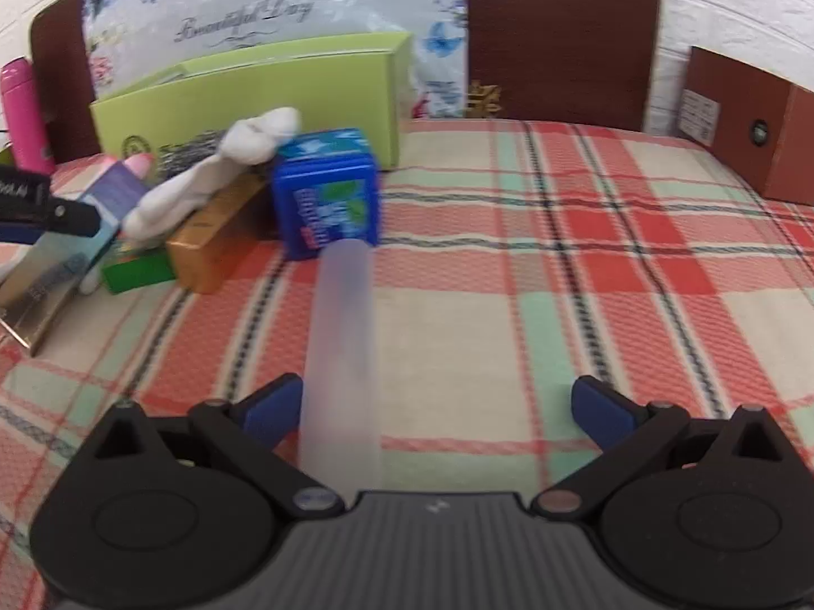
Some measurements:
To grab the brown headboard at <559, 22>, should the gripper move toward the right or left side of the image?
right

Is the part of the brown headboard at <559, 22> lost if only the right half of the frame is kept?
no

Which way does the amber box at <217, 234> travel if it's shoved inward, toward the photo's middle, left or right?
right

